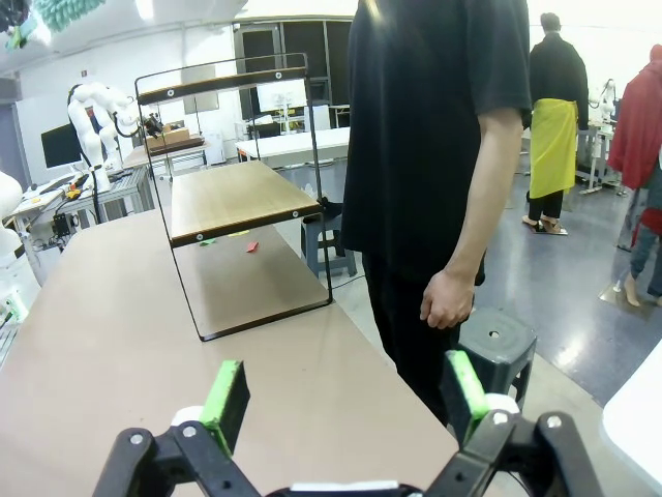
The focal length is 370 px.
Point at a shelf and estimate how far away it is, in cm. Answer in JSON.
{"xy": [232, 196], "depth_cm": 58.9}
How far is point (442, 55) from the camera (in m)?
0.47
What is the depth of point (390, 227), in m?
0.64
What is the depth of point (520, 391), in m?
1.13
